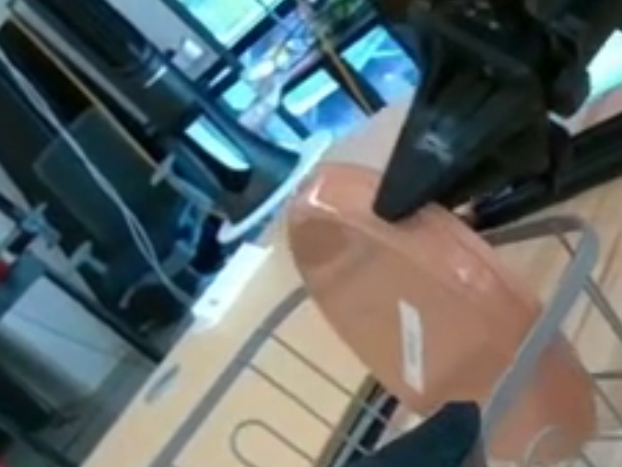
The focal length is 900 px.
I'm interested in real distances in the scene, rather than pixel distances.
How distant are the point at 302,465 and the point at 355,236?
450 mm

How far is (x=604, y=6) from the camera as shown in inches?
14.08

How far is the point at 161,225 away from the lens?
12.913ft

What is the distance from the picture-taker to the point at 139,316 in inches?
156.27

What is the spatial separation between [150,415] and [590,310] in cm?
85.2

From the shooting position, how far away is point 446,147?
1.158 feet

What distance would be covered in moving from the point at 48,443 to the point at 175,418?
9.375 feet

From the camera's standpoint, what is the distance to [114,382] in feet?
13.407

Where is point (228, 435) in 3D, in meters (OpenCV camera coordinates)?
(-0.083, 0.212, 0.970)

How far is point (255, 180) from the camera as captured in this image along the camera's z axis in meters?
2.569

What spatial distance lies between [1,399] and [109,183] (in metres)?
0.975

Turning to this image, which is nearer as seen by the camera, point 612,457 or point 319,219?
point 319,219

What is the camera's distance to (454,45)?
1.153ft

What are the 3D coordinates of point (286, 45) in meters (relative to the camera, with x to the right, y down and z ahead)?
(-0.060, -0.582, 2.928)

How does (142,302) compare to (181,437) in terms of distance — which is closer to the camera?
(181,437)

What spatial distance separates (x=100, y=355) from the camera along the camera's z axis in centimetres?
412.6

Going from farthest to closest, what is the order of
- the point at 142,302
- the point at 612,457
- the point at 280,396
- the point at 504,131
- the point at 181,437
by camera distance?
the point at 142,302 → the point at 280,396 → the point at 181,437 → the point at 612,457 → the point at 504,131

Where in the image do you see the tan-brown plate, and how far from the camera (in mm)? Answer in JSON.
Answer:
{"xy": [435, 297], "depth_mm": 370}
